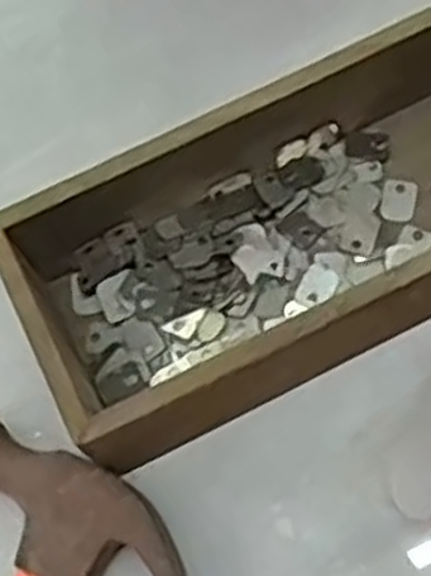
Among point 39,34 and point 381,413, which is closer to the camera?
point 381,413

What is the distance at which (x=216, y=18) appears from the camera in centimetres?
46.6

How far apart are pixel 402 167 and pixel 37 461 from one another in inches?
7.91

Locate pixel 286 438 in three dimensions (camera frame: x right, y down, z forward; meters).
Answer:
(0.029, 0.062, 0.381)

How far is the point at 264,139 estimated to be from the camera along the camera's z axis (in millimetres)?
405

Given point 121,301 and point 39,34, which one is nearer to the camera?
point 121,301

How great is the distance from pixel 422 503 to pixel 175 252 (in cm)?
14.7

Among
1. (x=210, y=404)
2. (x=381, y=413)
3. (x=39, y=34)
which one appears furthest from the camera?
(x=39, y=34)

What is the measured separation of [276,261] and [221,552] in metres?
0.12

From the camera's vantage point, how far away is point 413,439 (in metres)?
0.38

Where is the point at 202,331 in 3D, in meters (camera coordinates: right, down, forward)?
(-0.005, 0.018, 0.384)

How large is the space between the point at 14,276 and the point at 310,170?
0.14m

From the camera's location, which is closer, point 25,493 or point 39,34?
point 25,493

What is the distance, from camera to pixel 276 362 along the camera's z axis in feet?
1.11

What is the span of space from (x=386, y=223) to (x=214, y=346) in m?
0.09

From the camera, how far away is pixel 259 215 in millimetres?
406

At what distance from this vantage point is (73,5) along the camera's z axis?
47.9cm

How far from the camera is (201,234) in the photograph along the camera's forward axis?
1.319 ft

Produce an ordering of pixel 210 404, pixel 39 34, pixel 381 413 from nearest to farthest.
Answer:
pixel 210 404 < pixel 381 413 < pixel 39 34

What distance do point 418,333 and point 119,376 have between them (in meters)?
0.13

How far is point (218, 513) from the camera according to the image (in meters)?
0.38

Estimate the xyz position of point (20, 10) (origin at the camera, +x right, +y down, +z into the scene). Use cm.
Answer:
(-9.6, -13.8, 48.1)

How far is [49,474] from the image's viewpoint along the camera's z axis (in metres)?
0.36
